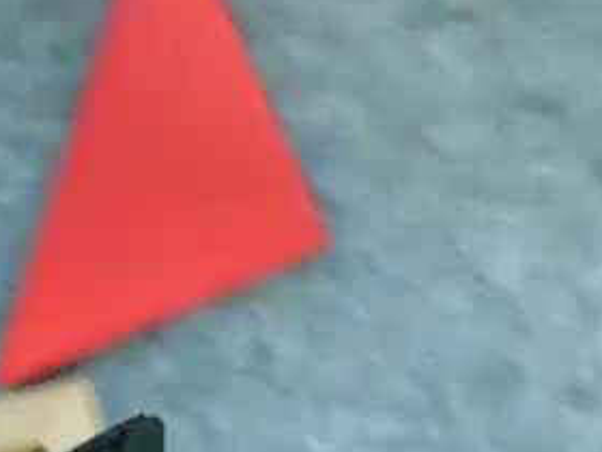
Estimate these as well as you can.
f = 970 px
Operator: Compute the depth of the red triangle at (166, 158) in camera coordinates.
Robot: 176 mm
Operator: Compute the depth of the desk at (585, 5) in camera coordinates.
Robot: 172 mm
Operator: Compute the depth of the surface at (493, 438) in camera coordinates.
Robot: 177 mm
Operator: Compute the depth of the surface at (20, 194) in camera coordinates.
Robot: 178 mm
